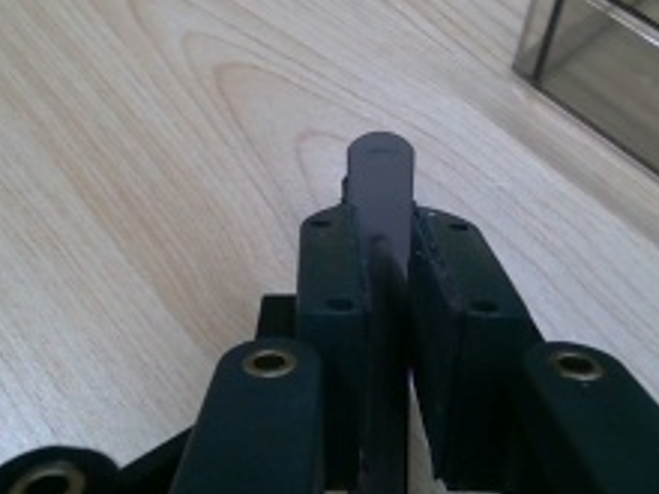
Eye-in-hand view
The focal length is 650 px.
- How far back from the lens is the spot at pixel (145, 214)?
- Approx. 13.6 centimetres.
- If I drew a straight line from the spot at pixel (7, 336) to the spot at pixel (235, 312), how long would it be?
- Approx. 4.3 centimetres.
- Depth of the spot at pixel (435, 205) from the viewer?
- Approx. 13.6 centimetres.
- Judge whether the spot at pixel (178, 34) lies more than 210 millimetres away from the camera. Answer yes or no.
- No.
